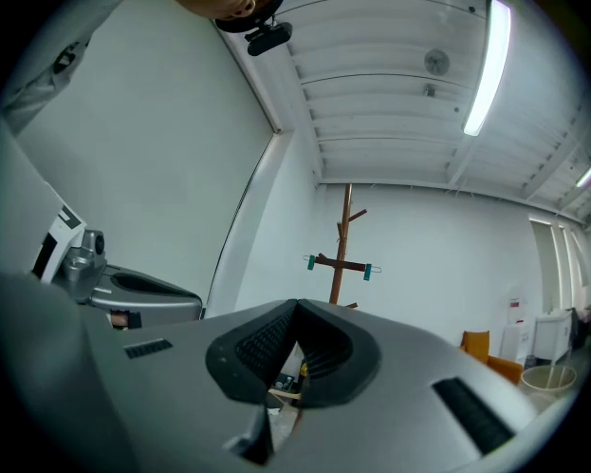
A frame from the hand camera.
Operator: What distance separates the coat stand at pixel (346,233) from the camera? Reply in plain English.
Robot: Its depth is about 0.597 m.
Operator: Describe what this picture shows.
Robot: A wide-angle view past a grey gripper shows a white-walled room with a wooden coat stand, a bright ceiling light, an orange-brown chair and part of a person's head at the top.
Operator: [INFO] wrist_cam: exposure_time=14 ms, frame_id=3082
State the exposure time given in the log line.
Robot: The exposure time is 14 ms.
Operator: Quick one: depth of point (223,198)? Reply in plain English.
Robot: 0.895 m or so.
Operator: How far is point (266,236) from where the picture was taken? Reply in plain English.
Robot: Approximately 1.004 m.
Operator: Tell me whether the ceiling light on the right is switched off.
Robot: No, it's on.
